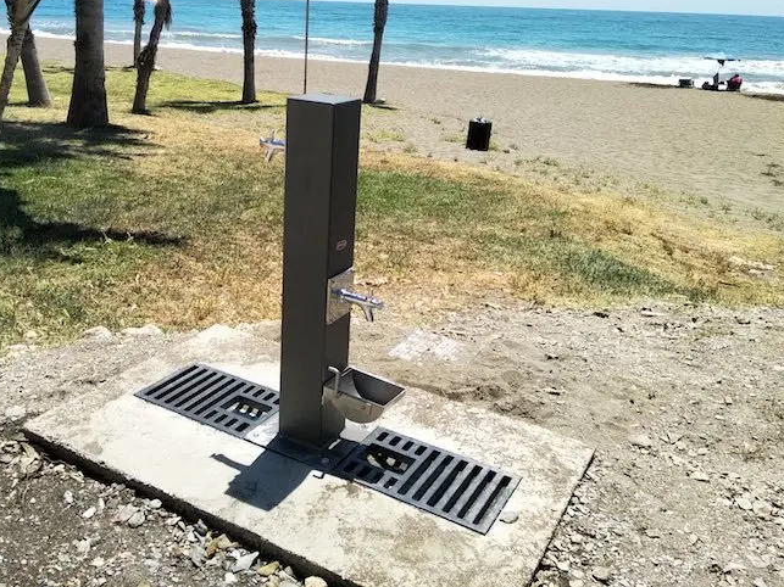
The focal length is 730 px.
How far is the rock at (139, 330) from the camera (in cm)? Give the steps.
Edge pixels: (119, 333), (162, 331)
Physical size ≈ 30.3 cm
Size in the image = sqrt((162 - 119)^2 + (333 - 331)^2) = 43 px
Depth = focal length * physical size / size in the image = 730 * 30.3 / 43 = 514.4 cm
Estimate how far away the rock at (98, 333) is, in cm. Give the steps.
Edge pixels: (82, 332), (112, 333)
Physical size ≈ 20.9 cm
Size in the image = sqrt((112 - 82)^2 + (333 - 332)^2) = 30 px
Depth = focal length * physical size / size in the image = 730 * 20.9 / 30 = 508.6 cm
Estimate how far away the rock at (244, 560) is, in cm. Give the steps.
Edge pixels: (231, 566), (256, 559)
Physical size ≈ 10.5 cm
Size in the image = sqrt((256 - 231)^2 + (566 - 559)^2) = 26 px
Depth = focal length * physical size / size in the image = 730 * 10.5 / 26 = 294.8 cm
